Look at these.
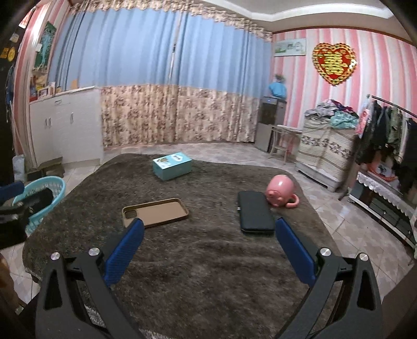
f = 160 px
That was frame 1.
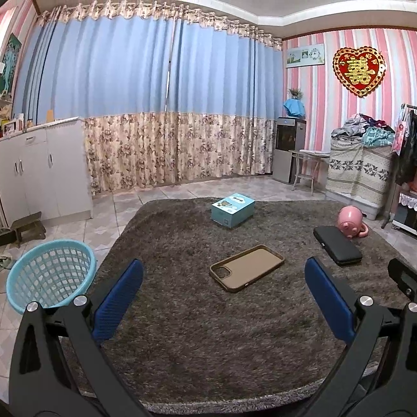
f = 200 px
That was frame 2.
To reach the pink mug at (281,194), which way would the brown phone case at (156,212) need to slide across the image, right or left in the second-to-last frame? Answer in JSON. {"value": "right"}
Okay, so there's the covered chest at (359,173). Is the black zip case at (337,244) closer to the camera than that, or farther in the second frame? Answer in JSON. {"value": "closer"}
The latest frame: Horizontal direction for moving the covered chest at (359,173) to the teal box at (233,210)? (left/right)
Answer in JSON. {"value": "left"}
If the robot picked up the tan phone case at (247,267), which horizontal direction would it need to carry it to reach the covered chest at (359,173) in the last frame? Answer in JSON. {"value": "right"}
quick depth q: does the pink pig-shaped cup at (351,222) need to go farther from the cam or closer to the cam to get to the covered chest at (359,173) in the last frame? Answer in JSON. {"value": "farther"}
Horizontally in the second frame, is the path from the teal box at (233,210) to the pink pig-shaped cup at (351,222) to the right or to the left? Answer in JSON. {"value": "right"}
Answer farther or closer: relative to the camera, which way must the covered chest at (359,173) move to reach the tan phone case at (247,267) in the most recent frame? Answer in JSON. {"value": "closer"}
